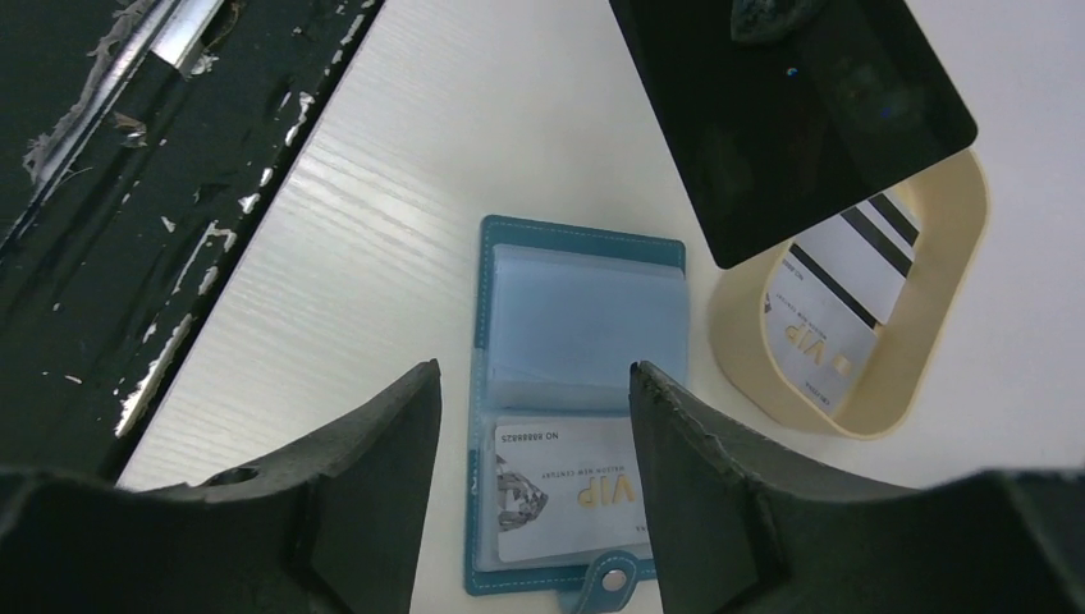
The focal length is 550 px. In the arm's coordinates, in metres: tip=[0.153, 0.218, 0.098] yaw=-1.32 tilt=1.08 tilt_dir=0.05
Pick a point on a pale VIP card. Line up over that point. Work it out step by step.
Pale VIP card: at (571, 504)
Spot straight below the gripper: (458, 379)
Offset right in the picture: about 0.047 m
Offset up in the picture: about -0.052 m
Picture right, in the arm's axes = (cos(yaw), sin(yaw)) = (cos(-1.32), sin(-1.32)) = (0.248, -0.969)
Picture up, in the arm's axes = (-sin(yaw), cos(yaw)) = (0.969, 0.248)
Move = offset right * picture right + offset up * picture up = 0.047 * (0.248, -0.969) + (-0.052) * (0.969, 0.248) = (-0.039, -0.058) m
Goal = tip + move = (0.153, 0.218) + (-0.039, -0.058) = (0.114, 0.160) m
Length of the move = sqrt((-0.039)^2 + (-0.058)^2) = 0.070 m
Lined up before the move (within 0.02 m)? 0.070 >= 0.02, so no
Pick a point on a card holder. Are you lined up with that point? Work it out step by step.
Card holder: at (581, 314)
Spot straight below the gripper: (458, 379)
Offset right in the picture: about 0.052 m
Offset up in the picture: about 0.029 m
Picture right, in the arm's axes = (cos(yaw), sin(yaw)) = (cos(-1.32), sin(-1.32)) = (0.248, -0.969)
Picture up, in the arm's axes = (-sin(yaw), cos(yaw)) = (0.969, 0.248)
Move = offset right * picture right + offset up * picture up = 0.052 * (0.248, -0.969) + 0.029 * (0.969, 0.248) = (0.041, -0.043) m
Goal = tip + move = (0.153, 0.218) + (0.041, -0.043) = (0.194, 0.175) m
Length of the move = sqrt(0.041^2 + (-0.043)^2) = 0.059 m
Lined up (within 0.02 m)? 0.059 >= 0.02, so no
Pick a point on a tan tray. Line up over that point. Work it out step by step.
Tan tray: at (943, 195)
Spot straight below the gripper: (458, 379)
Offset right in the picture: about 0.278 m
Offset up in the picture: about 0.108 m
Picture right, in the arm's axes = (cos(yaw), sin(yaw)) = (cos(-1.32), sin(-1.32)) = (0.248, -0.969)
Picture up, in the arm's axes = (-sin(yaw), cos(yaw)) = (0.969, 0.248)
Move = offset right * picture right + offset up * picture up = 0.278 * (0.248, -0.969) + 0.108 * (0.969, 0.248) = (0.174, -0.243) m
Goal = tip + move = (0.153, 0.218) + (0.174, -0.243) = (0.327, -0.025) m
Length of the move = sqrt(0.174^2 + (-0.243)^2) = 0.299 m
Lined up before the move (within 0.02 m)? 0.299 >= 0.02, so no
